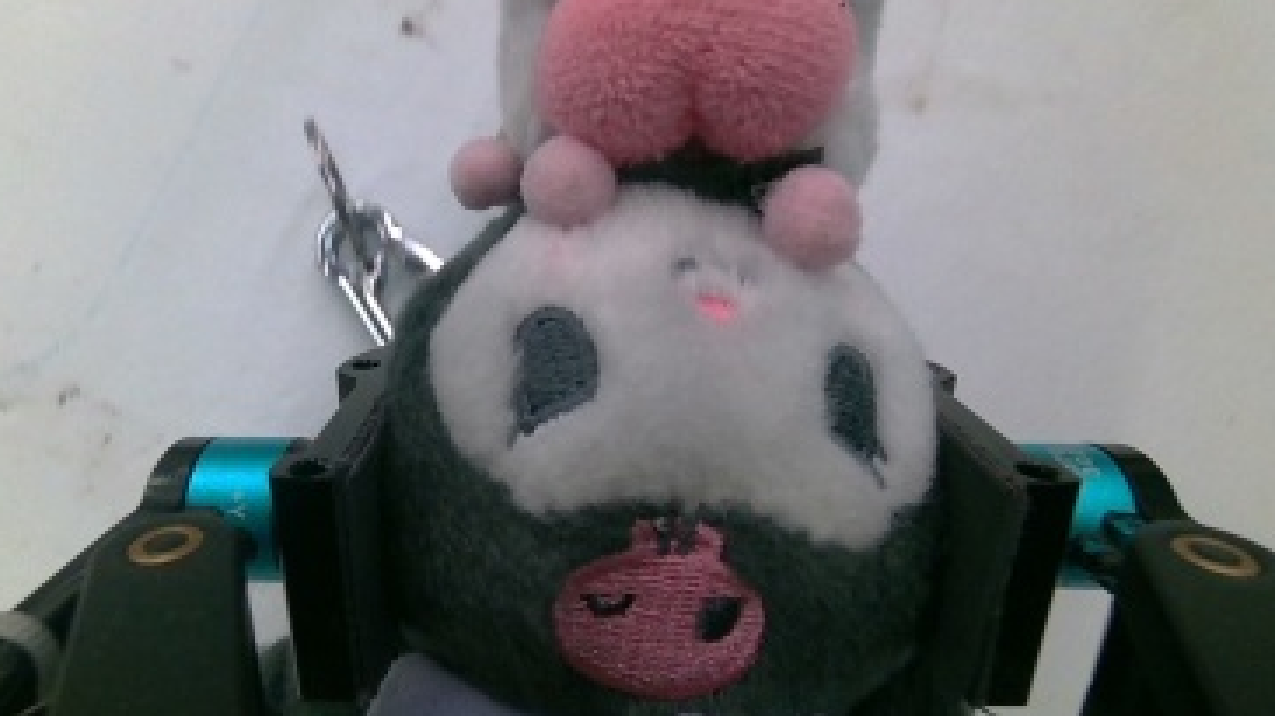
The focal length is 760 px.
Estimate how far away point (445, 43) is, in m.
0.181
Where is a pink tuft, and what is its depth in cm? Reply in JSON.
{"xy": [812, 211], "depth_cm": 6.2}
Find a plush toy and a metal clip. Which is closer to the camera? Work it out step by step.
Plush toy: pixel (661, 511), depth ~ 5.7 cm
Metal clip: pixel (368, 253), depth ~ 16.5 cm
Compare the depths: 5.7 < 16.5
Closer to the camera: plush toy
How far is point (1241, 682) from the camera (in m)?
0.051
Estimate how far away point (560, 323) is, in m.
0.061
